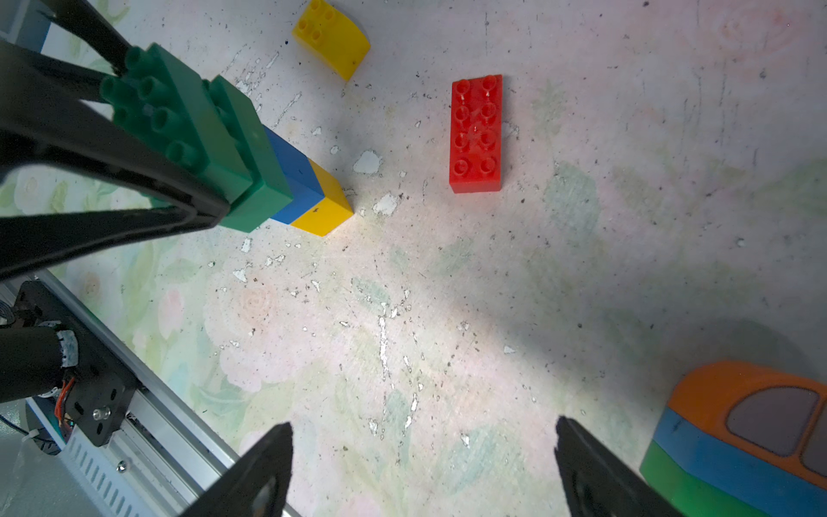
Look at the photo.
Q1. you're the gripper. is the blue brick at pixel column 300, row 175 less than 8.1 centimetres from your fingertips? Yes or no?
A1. No

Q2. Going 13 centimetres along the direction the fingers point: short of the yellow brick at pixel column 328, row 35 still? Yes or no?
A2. Yes

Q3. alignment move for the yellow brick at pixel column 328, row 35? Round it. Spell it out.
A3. Left seven centimetres / up thirteen centimetres

